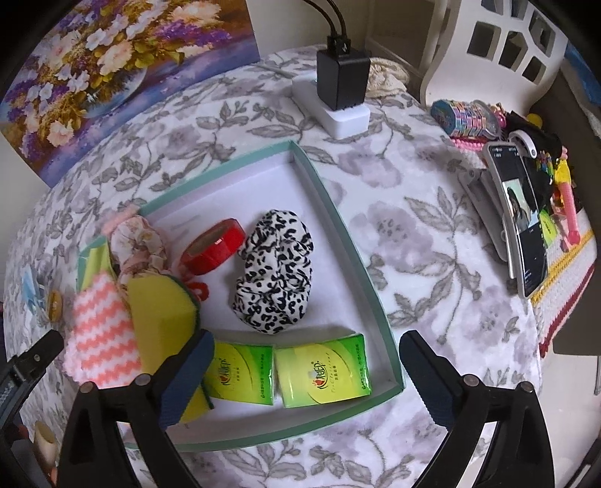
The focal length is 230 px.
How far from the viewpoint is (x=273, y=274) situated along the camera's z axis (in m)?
0.15

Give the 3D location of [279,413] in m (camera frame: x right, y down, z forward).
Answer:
(-0.021, 0.122, 0.161)

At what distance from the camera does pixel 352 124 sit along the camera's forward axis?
0.702 ft

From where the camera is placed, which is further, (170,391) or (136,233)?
(136,233)

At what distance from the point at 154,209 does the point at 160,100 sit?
293 mm

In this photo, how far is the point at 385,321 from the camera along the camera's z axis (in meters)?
0.15

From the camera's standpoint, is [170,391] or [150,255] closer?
[170,391]

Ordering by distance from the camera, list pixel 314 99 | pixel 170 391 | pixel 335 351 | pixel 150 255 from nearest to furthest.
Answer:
pixel 170 391, pixel 335 351, pixel 150 255, pixel 314 99

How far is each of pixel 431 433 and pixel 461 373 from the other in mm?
63

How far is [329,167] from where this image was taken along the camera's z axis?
0.22 metres

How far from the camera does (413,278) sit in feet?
0.61

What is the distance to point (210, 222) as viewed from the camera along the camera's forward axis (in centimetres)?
20.7

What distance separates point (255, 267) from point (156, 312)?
0.07 m

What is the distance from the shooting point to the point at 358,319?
177mm

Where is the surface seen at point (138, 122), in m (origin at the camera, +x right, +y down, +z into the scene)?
(-0.303, -0.259, 0.279)

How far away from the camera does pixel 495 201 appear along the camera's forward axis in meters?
0.18

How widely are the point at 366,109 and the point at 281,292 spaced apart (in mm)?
215

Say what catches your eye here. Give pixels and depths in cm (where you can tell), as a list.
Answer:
- teal-rimmed white tray (349, 246): 17.1 cm
- black charger (340, 86): 17.1 cm
- pink-and-white zigzag cloth (101, 327)
- yellow sponge (161, 318): 10.8 cm
- phone (522, 213)
- red tape roll (214, 245): 15.2 cm
